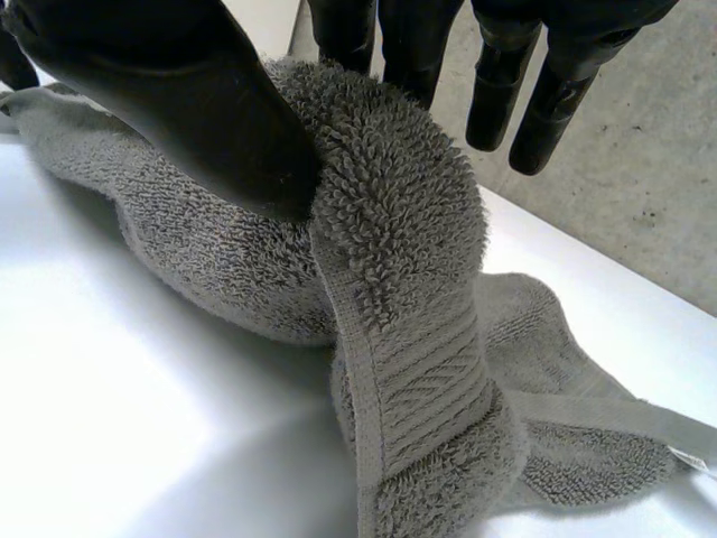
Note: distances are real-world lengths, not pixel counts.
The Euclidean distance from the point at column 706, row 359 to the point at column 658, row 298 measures 110 millimetres.
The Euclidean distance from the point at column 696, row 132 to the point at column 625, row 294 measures 219 millimetres.
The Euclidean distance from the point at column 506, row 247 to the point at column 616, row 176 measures 202 millimetres.
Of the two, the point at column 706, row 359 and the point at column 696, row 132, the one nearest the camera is the point at column 706, row 359.
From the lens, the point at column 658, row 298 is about 560 millimetres away.
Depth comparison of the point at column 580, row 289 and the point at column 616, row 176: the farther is the point at column 616, row 176.
